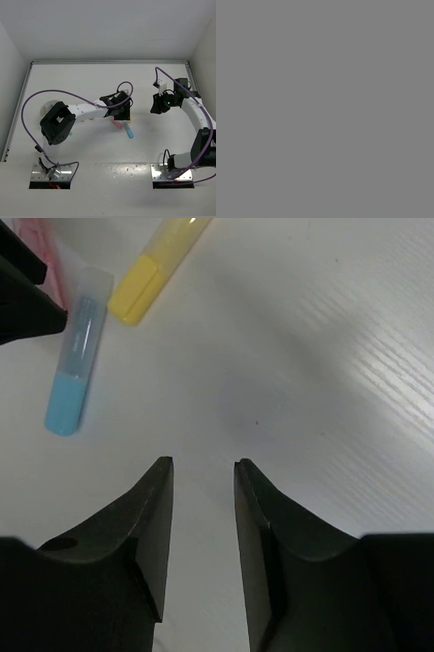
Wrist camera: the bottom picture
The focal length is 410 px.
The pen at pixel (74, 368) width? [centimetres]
2.6 centimetres wide.
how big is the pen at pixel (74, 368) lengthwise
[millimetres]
My estimate is 117 millimetres.
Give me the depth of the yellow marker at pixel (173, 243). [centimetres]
That's 24.8 centimetres.
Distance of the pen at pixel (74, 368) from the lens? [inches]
I'd estimate 11.0 inches.
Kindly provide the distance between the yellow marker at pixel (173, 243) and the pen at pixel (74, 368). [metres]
That's roughly 0.107 metres.
